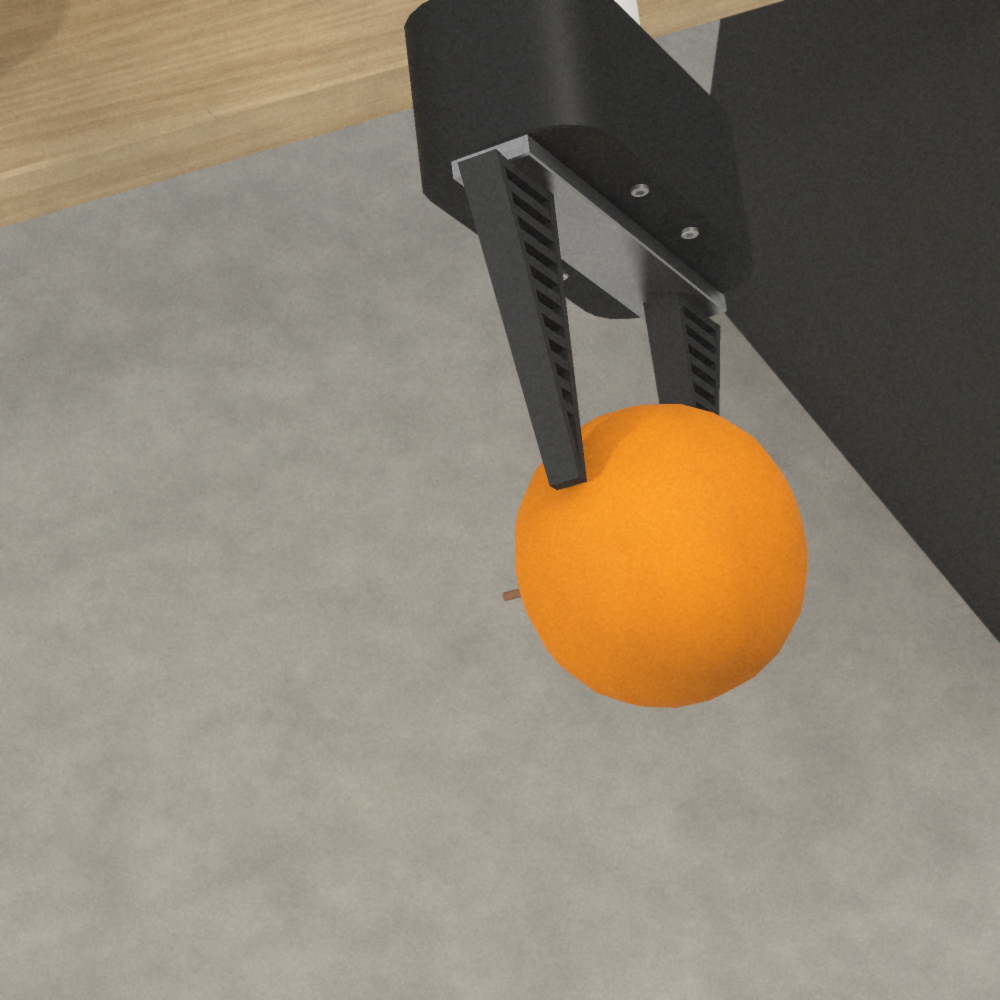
Find the depth of point (820, 787). (Unit: metres) Number only.

1.82

Depth of point (456, 902) from the viewer, in metres? Number only.

1.74

Depth estimate for point (495, 205), please. (Unit: metres) Number only.

0.60

Tell me the distance from the viewpoint to point (248, 61). (Unit: metres) Number only.

1.08

Estimate how far from the lens point (542, 839) is. (Unit: metres) Number only.

1.78

For this image, determine the depth of point (787, 356). (Unit: metres) Number only.

2.10

If I drew a straight line from point (820, 787) to point (787, 356), how long would it be, in metres? Number only.

0.45

